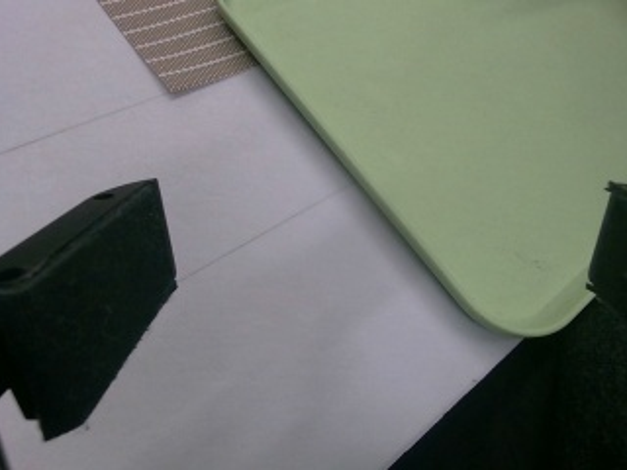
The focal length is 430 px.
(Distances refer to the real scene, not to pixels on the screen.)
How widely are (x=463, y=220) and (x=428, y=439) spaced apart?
10.2 cm

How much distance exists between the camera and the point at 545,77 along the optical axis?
0.26 meters

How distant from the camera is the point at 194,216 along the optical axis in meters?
0.19

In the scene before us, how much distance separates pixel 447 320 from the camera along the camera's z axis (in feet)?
0.60

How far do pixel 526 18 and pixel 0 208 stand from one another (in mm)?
326

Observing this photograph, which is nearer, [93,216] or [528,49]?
[93,216]

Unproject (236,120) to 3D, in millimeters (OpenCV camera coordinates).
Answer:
(-39, -58, 219)

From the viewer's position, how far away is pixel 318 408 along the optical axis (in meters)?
0.16

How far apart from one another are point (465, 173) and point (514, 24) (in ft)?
0.46

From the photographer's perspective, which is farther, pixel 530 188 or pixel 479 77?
pixel 479 77

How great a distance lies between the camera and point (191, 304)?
175 millimetres

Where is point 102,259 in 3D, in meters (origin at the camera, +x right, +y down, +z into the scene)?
(-0.033, 0.004, 0.071)

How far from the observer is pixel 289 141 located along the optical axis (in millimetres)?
217

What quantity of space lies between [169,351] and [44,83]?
0.480 ft

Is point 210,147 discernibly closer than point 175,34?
Yes

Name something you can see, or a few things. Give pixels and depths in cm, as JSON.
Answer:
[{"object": "pale green tray", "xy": [486, 126], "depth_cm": 23.6}]

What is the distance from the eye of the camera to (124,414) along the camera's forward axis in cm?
15.5

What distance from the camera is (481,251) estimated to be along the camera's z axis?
0.20 m
